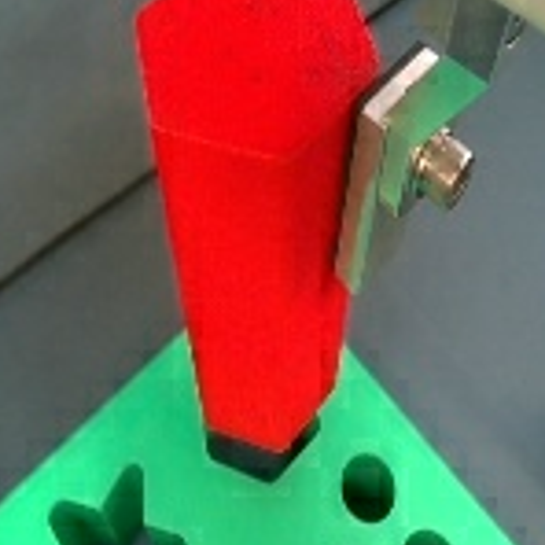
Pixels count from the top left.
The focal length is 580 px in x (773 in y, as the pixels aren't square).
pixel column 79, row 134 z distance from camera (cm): 34.2
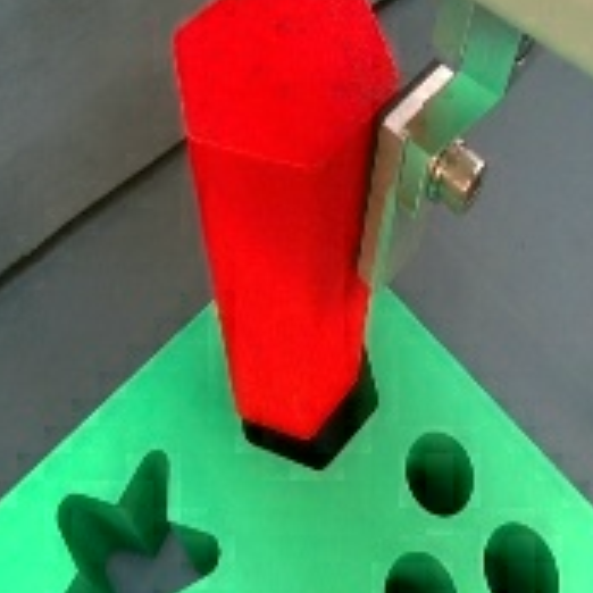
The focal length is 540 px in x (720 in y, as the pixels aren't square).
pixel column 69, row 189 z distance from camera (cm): 28.6
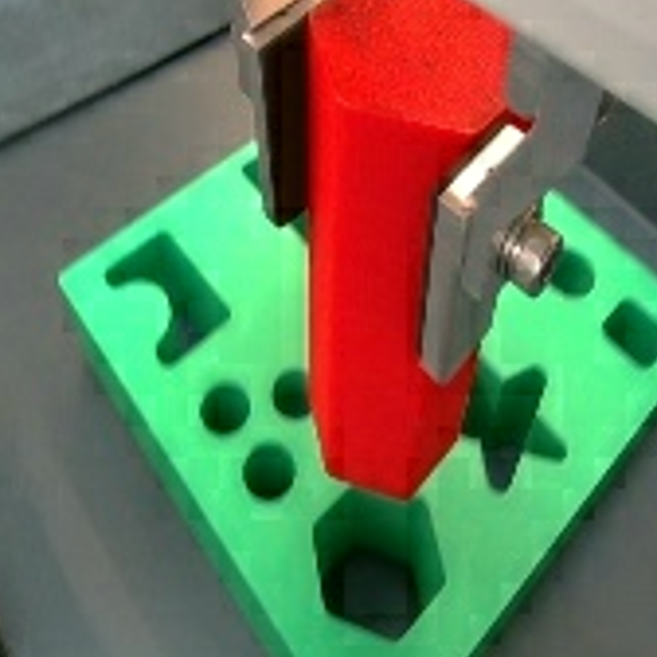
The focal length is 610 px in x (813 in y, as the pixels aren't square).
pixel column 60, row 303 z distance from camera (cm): 36.2
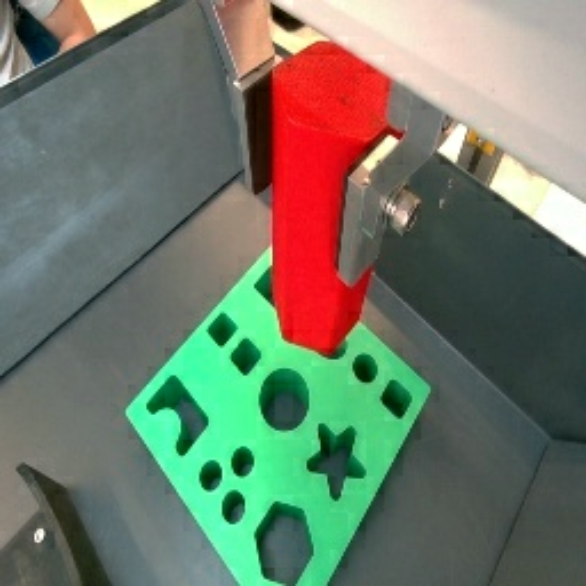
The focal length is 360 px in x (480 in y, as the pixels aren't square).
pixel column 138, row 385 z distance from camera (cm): 43.3
